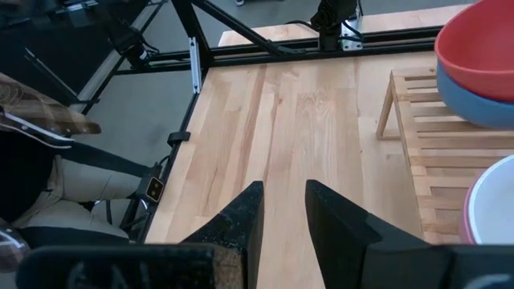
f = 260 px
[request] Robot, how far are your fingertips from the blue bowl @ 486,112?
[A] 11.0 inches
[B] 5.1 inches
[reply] [A] 11.0 inches
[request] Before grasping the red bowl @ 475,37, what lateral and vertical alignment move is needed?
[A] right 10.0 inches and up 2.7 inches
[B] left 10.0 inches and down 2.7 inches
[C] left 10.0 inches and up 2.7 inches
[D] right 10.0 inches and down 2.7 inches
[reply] [A] right 10.0 inches and up 2.7 inches
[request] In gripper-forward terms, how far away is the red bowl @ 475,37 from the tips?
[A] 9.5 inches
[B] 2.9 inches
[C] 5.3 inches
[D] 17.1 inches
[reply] [A] 9.5 inches
